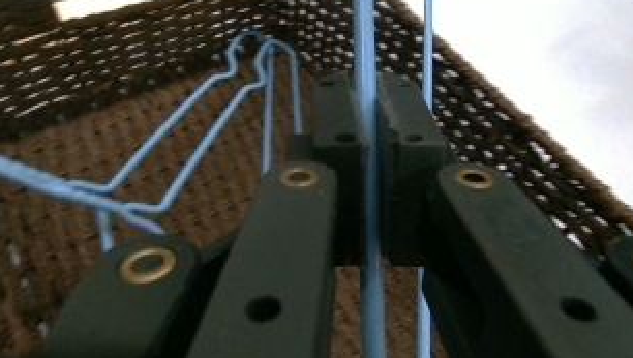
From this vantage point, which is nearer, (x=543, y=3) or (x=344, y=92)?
(x=344, y=92)

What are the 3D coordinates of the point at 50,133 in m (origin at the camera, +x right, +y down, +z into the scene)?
(-0.183, -0.032, 0.314)

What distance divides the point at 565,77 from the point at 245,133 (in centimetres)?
34.2

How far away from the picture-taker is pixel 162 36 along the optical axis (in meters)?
0.336

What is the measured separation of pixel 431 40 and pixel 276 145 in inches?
5.48

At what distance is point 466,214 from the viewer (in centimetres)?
6.8

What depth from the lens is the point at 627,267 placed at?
5.9 cm

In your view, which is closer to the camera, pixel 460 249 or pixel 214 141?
pixel 460 249

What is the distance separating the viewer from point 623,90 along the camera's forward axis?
1.498ft

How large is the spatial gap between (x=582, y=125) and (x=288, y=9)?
11.61 inches

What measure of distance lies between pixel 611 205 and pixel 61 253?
29.7 centimetres

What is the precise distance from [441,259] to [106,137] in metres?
0.297

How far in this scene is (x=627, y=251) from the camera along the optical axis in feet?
0.201

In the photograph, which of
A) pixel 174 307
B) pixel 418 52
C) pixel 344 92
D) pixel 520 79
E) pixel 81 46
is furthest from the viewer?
pixel 520 79

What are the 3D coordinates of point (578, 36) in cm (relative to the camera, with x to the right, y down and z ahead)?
(30.6, -16.7, 50.1)

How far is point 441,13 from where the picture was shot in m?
0.480

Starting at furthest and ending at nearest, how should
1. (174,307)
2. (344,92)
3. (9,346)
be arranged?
(9,346)
(344,92)
(174,307)

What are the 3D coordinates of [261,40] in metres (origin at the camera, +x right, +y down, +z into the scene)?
(-0.048, -0.123, 0.393)

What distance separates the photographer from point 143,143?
0.319 meters

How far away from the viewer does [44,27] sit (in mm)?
279

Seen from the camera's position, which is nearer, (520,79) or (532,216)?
(532,216)

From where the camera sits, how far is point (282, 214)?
0.069 meters

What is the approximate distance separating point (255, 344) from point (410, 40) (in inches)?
9.96
